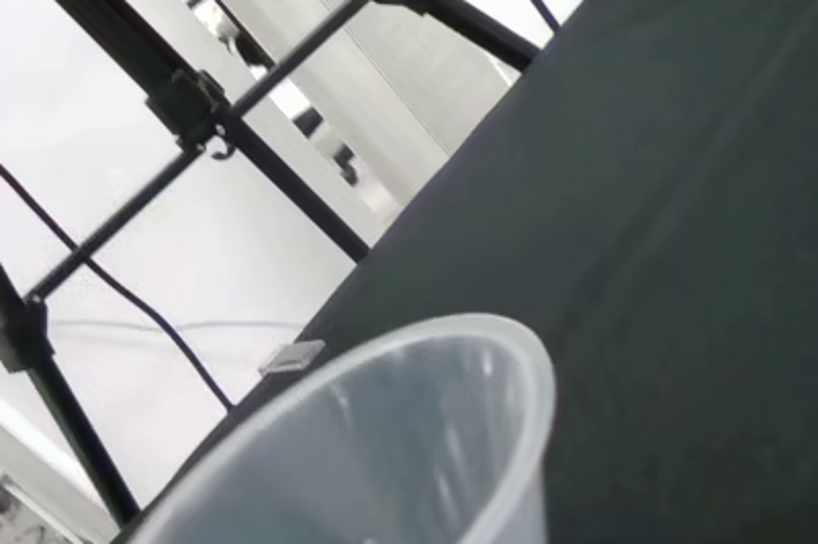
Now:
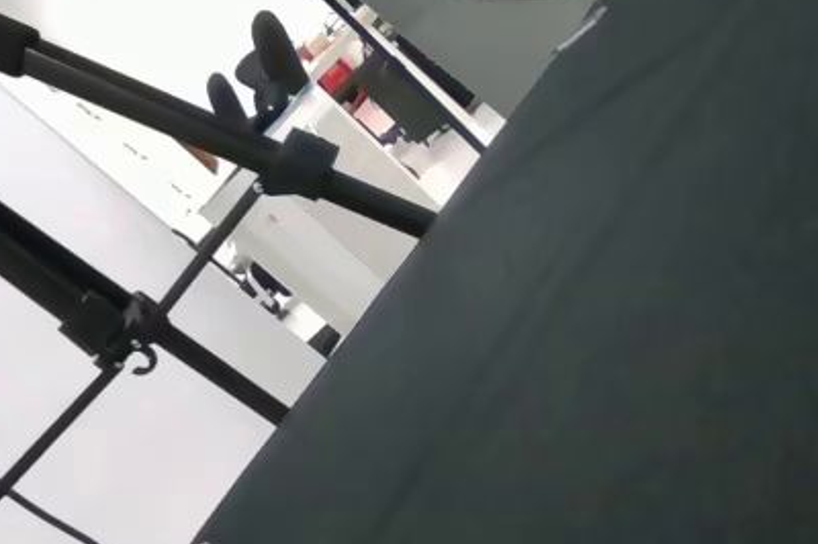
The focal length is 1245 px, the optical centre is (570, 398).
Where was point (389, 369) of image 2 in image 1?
[514, 203]
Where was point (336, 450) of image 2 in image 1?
[464, 275]
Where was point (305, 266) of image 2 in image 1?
hidden
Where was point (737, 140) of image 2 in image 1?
out of view
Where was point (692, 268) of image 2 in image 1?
out of view
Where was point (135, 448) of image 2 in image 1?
hidden
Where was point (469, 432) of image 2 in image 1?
[632, 285]
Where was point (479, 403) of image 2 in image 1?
[639, 259]
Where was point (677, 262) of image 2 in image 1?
out of view
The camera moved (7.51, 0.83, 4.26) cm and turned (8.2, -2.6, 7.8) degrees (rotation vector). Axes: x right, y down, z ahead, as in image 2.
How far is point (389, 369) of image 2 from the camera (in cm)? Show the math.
Same point in image 1: (514, 203)
Lens distortion: small
With the camera's turn undone = (514, 203) rotated by (-8.2, 2.6, -7.8) degrees = (557, 388)
Parallax in x = 557 - 389 = 168 px
Pixels from centre = 557 - 570 = -13 px
Depth = (focal length × move right - pixels from centre × move ahead) / parallax = (1245 × 7.51 - (-13) × 4.26) / 168 = (9349.95 - (-55.38)) / 168 = 9405.33 / 168 = 56.0 cm
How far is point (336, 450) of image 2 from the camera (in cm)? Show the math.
Same point in image 1: (464, 275)
Lens distortion: small
With the camera's turn undone = (464, 275) rotated by (-8.2, 2.6, -7.8) degrees = (517, 465)
Parallax in x = 517 - 336 = 181 px
Pixels from centre = 517 - 570 = -53 px
Depth = (focal length × move right - pixels from centre × move ahead) / parallax = (1245 × 7.51 - (-53) × 4.26) / 181 = (9349.95 - (-225.78)) / 181 = 9575.73 / 181 = 52.9 cm
